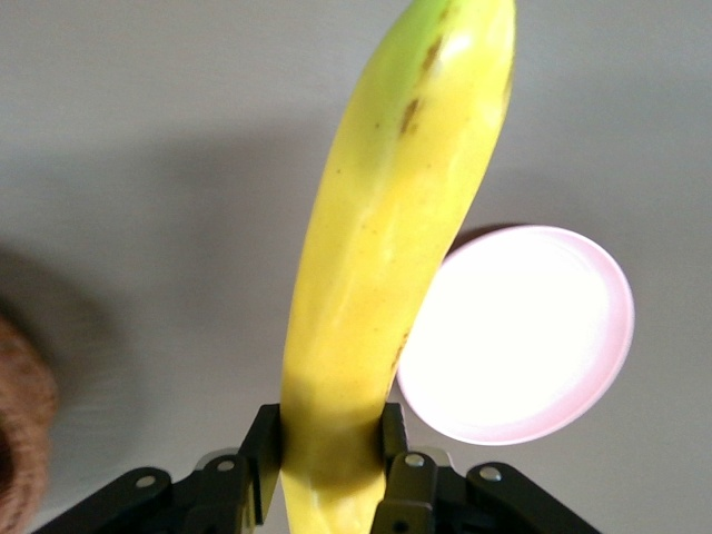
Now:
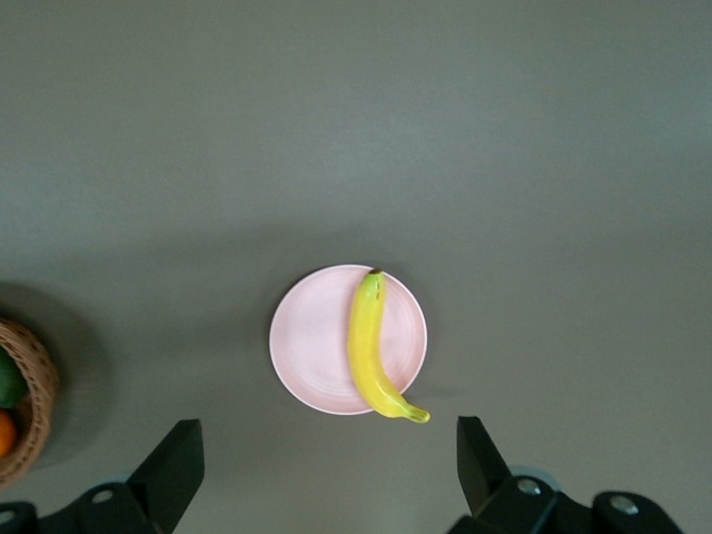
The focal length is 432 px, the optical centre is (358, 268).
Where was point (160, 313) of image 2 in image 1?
[218, 293]
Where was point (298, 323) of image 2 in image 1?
[437, 313]
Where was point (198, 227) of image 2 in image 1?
[287, 151]
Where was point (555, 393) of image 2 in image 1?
out of view
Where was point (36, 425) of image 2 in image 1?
[22, 482]
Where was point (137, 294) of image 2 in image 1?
[180, 262]
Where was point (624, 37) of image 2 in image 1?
out of view
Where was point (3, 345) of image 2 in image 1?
out of view
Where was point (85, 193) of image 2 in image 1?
[84, 78]
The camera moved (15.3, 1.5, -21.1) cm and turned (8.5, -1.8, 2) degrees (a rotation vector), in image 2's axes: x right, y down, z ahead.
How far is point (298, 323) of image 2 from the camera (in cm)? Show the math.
Match in image 1: (437, 313)
Lens distortion: small
Corrected for the turn = (437, 313) rotated by (-8.5, 1.8, -2) degrees = (456, 377)
Parallax in x = 456 − 298 = 158 px
Pixels from centre = 456 − 358 = 98 px
Depth = (focal length × move right − pixels from centre × move ahead) ÷ parallax = (432 × 15.3 − 98 × (-21.1)) ÷ 158 = (6609.6 − (-2067.8)) ÷ 158 = 8677.4 ÷ 158 = 54.9 cm
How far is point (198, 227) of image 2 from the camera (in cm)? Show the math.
Match in image 1: (287, 151)
Lens distortion: small
Corrected for the turn = (287, 151) rotated by (-8.5, 1.8, -2) degrees = (300, 220)
Parallax in x = 300 − 198 = 102 px
Pixels from centre = 300 − 358 = -58 px
Depth = (focal length × move right − pixels from centre × move ahead) ÷ parallax = (432 × 15.3 − (-58) × (-21.1)) ÷ 102 = (6609.6 − 1223.8) ÷ 102 = 5385.8 ÷ 102 = 52.8 cm
